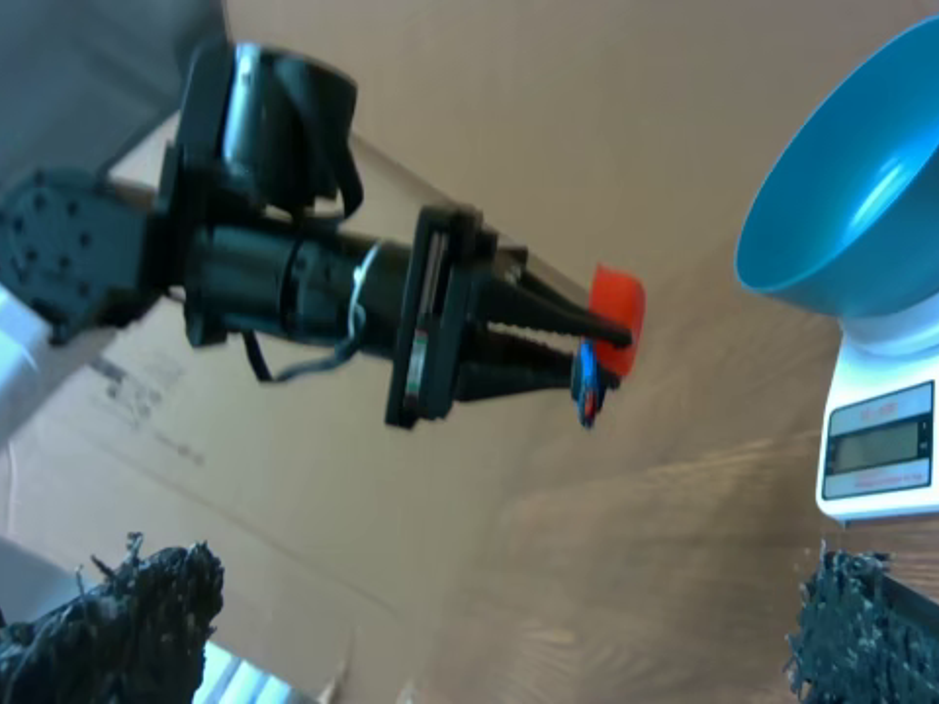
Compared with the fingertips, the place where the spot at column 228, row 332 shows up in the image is higher.
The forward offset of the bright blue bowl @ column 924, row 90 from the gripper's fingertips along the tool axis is 31.9 centimeters.
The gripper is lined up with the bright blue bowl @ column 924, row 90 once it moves 23.1 centimeters right and 5.6 centimeters up.
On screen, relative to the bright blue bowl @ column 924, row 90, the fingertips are lower.
